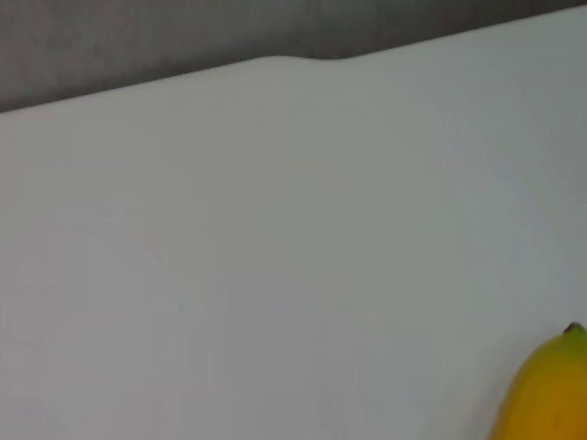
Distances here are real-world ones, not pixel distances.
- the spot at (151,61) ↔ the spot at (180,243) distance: 17.2cm.
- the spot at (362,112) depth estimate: 46.6cm.
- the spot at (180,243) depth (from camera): 40.3cm.
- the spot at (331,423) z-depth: 31.3cm.
